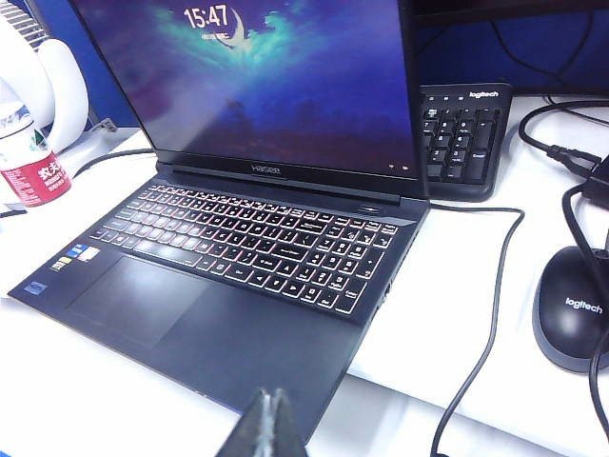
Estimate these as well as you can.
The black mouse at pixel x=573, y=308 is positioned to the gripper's right.
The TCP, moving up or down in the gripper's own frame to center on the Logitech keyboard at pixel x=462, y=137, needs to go 72 millimeters down.
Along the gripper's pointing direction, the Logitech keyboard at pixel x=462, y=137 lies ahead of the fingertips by 367 millimeters.
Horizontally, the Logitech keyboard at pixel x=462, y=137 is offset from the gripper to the right.
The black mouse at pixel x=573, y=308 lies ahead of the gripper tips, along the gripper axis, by 145 millimeters.
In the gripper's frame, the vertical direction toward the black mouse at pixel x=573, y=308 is down.
